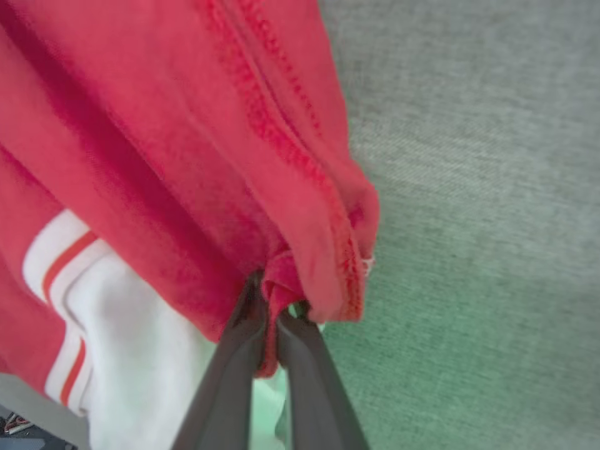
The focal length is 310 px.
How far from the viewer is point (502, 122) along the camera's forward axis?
91 mm

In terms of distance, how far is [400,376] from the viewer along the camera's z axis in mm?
102

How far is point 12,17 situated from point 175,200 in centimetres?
9.0

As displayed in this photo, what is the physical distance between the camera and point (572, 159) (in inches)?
3.47

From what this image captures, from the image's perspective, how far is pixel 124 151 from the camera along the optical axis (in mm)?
106

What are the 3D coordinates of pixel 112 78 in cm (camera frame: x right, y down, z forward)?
(-6.2, -4.9, 10.0)

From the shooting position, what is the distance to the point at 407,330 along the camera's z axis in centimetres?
10.1

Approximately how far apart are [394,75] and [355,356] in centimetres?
8.7

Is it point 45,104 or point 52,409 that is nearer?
point 45,104

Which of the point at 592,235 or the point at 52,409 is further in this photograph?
the point at 52,409

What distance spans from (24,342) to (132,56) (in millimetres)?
133

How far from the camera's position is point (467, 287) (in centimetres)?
9.7

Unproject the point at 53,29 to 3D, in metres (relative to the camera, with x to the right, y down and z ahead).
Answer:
(-0.083, -0.066, 0.098)

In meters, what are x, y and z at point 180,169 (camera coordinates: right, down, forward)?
(-0.040, -0.019, 0.103)

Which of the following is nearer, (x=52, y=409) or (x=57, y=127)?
(x=57, y=127)

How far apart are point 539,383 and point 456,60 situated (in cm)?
9.6

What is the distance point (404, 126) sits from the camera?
9.5cm

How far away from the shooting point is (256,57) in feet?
0.287

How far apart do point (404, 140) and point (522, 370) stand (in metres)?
0.077

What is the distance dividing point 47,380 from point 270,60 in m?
0.154

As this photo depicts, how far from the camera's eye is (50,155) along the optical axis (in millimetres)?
103
